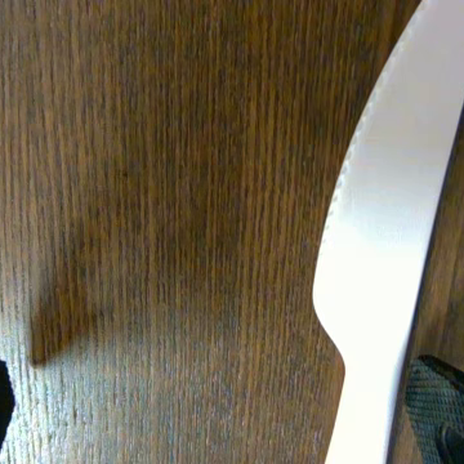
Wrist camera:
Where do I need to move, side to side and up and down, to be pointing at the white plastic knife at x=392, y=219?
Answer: Right by 1.6 inches, up by 1.3 inches
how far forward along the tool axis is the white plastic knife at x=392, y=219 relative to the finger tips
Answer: ~0.5 inches
